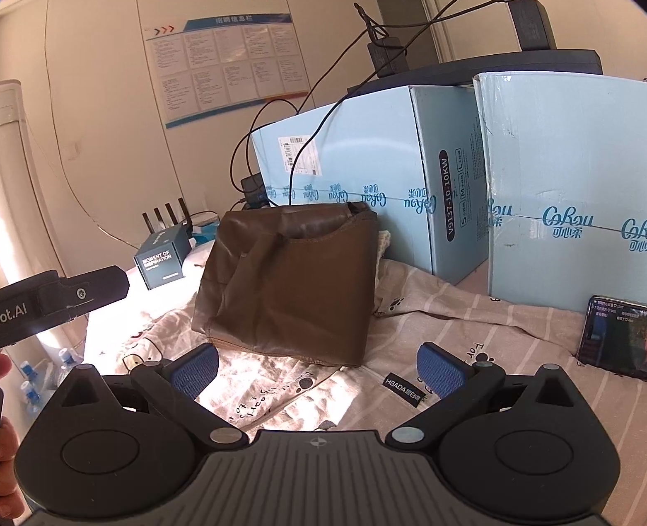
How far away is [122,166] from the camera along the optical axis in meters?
1.532

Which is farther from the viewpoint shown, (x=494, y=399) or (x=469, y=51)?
(x=469, y=51)

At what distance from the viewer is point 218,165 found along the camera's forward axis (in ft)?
6.332

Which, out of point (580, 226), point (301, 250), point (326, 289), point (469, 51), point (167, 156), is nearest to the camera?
point (580, 226)

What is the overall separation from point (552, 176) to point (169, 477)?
1.040 ft

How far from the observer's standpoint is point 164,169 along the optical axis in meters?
1.704

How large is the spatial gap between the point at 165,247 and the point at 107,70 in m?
1.664

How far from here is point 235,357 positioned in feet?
1.198

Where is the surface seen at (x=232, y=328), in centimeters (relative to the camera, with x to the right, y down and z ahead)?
(-10.3, 7.4, 33.7)

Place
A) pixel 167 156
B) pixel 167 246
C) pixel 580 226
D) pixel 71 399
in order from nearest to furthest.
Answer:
pixel 71 399 → pixel 580 226 → pixel 167 246 → pixel 167 156

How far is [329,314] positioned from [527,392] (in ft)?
0.872

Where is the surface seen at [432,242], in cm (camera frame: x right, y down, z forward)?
(13.5, -2.6, 36.7)

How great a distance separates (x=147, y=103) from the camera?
60.14 inches

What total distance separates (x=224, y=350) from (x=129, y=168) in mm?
1730

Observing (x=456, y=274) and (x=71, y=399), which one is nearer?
(x=71, y=399)

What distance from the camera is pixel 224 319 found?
35.0 cm

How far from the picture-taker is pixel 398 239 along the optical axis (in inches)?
16.35

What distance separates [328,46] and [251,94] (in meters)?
0.920

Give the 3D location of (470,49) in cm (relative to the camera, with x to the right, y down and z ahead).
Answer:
(188.8, -272.8, 291.2)

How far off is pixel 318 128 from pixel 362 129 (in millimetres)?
80

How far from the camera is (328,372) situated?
309 mm

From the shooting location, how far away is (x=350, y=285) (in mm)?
338

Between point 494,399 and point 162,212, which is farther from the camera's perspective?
point 162,212
